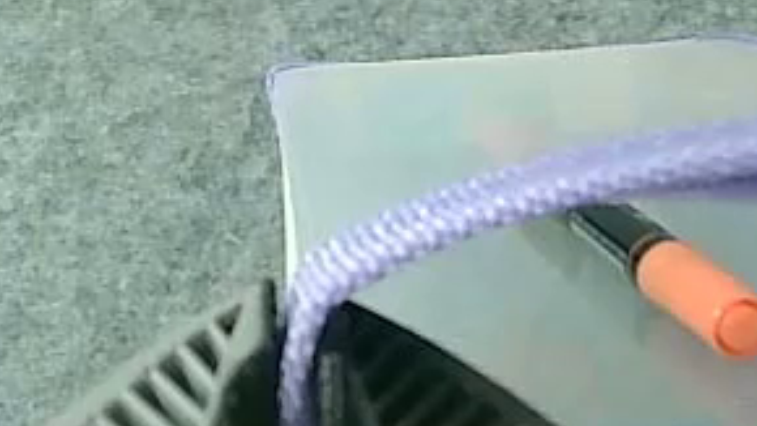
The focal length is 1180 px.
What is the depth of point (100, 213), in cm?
31.5
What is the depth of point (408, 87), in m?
0.318
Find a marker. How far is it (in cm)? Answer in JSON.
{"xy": [666, 267], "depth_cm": 26.4}
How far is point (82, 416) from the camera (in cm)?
11.0
